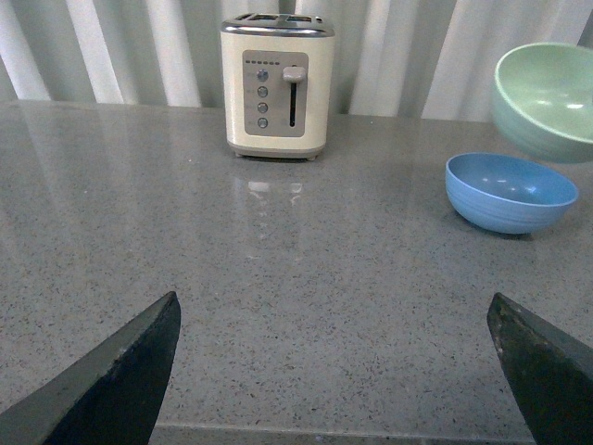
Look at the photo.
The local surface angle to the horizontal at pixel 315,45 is 81°.
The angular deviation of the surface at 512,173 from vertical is 16°.
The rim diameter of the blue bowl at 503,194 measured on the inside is 12.7 cm.
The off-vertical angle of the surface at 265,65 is 0°.
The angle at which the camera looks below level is 31°.
